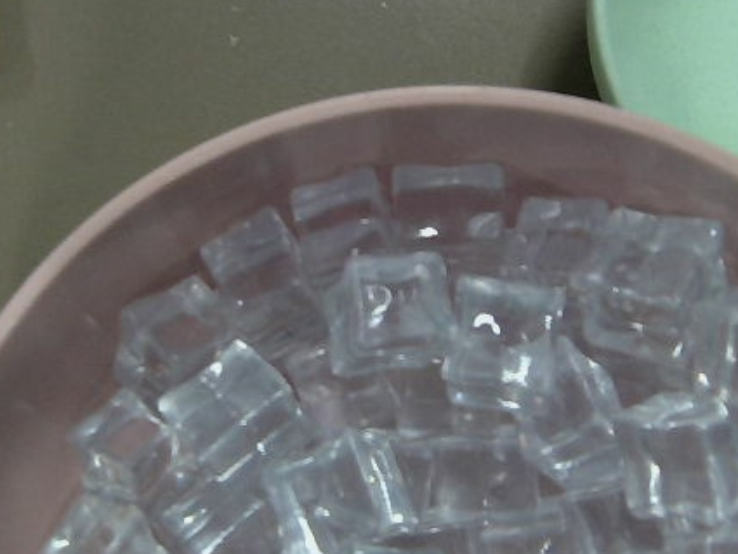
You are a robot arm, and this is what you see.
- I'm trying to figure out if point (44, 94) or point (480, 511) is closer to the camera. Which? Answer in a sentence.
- Point (480, 511) is nearer the lens.
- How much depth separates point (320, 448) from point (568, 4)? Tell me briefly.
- By about 5.2 cm.
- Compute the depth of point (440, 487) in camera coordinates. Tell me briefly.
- Looks like 18.6 cm.
